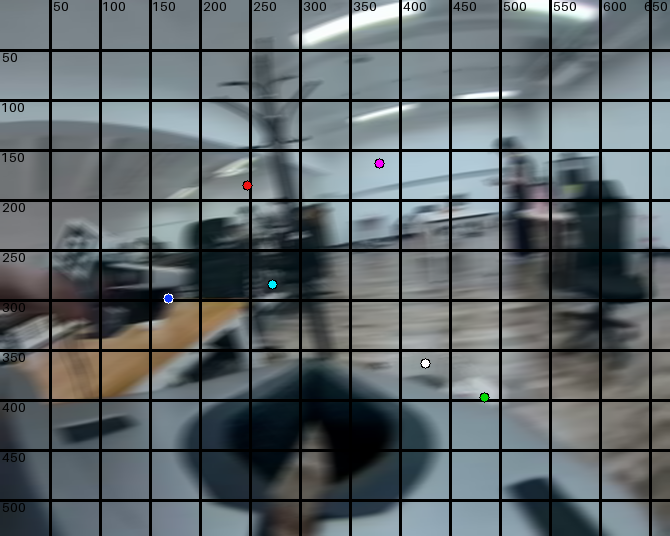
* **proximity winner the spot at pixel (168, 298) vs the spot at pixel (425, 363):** the spot at pixel (168, 298)
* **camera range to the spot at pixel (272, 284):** 336 centimeters
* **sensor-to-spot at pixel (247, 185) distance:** 585 centimeters
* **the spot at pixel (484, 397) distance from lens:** 49 centimeters
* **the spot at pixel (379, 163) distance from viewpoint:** 499 centimeters
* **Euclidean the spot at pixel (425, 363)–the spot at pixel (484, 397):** 37 centimeters
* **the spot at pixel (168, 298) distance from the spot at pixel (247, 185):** 665 centimeters
